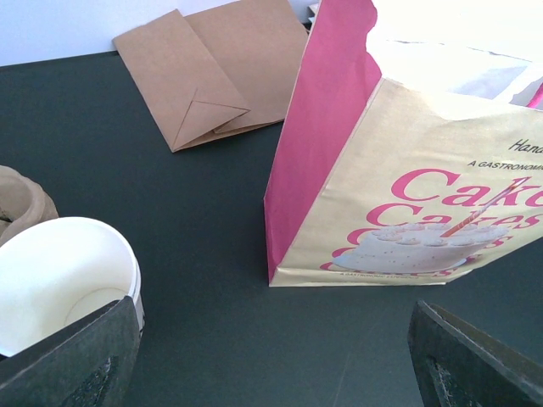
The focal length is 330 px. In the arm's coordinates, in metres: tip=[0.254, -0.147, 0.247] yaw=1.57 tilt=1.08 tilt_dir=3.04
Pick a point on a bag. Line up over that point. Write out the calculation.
Bag: at (405, 181)
Going straight down, the gripper lands at: (227, 400)
Offset right in the image ≈ 0.074 m
Offset up in the image ≈ 0.083 m
Image right, in the arm's axes = (cos(yaw), sin(yaw)) = (cos(1.57), sin(1.57)) = (0.001, 1.000)
Image up, in the arm's axes = (-sin(yaw), cos(yaw)) = (-1.000, 0.001)
Move = offset right · image right + offset up · image up = 0.074 · (0.001, 1.000) + 0.083 · (-1.000, 0.001) = (-0.083, 0.074) m
Target = tip + move = (0.254, -0.147) + (-0.083, 0.074) = (0.171, -0.073) m
Distance to move = √((-0.083)² + 0.074²) = 0.111 m
Lined up already (within 0.02 m)? 0.111 ≥ 0.02, so no
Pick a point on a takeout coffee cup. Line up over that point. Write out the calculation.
Takeout coffee cup: at (69, 266)
Going straight down, the gripper lands at: (227, 400)
Offset right in the image ≈ -0.132 m
Offset up in the image ≈ 0.078 m
Image right, in the arm's axes = (cos(yaw), sin(yaw)) = (cos(1.57), sin(1.57)) = (0.001, 1.000)
Image up, in the arm's axes = (-sin(yaw), cos(yaw)) = (-1.000, 0.001)
Move = offset right · image right + offset up · image up = -0.132 · (0.001, 1.000) + 0.078 · (-1.000, 0.001) = (-0.078, -0.132) m
Target = tip + move = (0.254, -0.147) + (-0.078, -0.132) = (0.176, -0.279) m
Distance to move = √((-0.078)² + (-0.132)²) = 0.153 m
Lined up already (within 0.02 m)? 0.153 ≥ 0.02, so no
